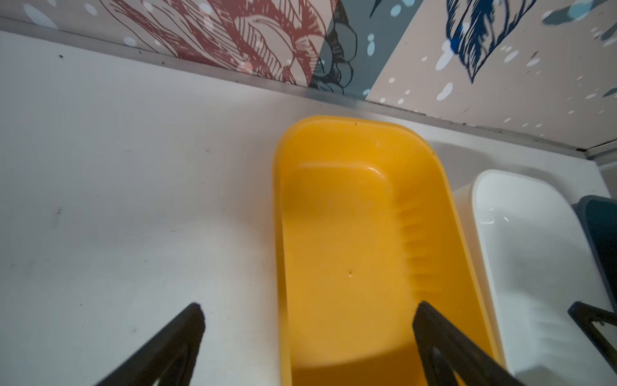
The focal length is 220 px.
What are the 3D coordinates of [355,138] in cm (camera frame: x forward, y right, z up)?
(21.7, 4.8, 4.6)

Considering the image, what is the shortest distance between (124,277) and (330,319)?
165 mm

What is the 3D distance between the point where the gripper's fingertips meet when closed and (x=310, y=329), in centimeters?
10.9

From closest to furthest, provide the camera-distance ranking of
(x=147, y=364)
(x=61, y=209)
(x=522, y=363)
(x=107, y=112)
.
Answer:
(x=147, y=364)
(x=61, y=209)
(x=107, y=112)
(x=522, y=363)

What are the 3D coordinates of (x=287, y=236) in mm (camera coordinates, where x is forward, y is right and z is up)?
(202, -18, -42)

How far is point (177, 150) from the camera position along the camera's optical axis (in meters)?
0.200

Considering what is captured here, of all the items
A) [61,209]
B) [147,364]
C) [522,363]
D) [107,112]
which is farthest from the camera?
[522,363]

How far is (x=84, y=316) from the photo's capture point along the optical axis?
0.488ft

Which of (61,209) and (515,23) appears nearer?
(61,209)

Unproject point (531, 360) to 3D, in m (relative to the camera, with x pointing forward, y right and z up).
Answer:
(0.232, 0.240, -0.172)

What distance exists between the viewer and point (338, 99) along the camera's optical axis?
0.306 metres

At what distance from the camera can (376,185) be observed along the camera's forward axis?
24.9 cm

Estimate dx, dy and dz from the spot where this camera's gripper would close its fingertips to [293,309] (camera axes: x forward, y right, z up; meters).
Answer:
(0.091, -0.011, -0.046)

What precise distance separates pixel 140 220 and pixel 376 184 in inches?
9.01

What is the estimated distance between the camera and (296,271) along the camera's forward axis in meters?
0.195

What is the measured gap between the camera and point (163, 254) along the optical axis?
17.2 cm

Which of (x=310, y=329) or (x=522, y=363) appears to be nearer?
(x=310, y=329)

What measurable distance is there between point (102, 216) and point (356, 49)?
0.969 ft

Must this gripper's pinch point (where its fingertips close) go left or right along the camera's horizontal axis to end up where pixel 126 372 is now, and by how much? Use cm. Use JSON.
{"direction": "left", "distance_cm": 5.0}

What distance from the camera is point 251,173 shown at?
0.214 m

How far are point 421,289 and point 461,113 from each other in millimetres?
296

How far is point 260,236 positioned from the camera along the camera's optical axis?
19.8cm

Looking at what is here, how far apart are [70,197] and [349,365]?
256 millimetres

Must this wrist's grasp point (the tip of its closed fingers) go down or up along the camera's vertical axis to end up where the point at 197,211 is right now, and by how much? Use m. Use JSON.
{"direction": "up", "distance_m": 0.032}

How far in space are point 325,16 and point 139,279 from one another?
28.1cm

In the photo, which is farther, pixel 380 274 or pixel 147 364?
pixel 380 274

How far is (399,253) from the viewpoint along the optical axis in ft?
0.755
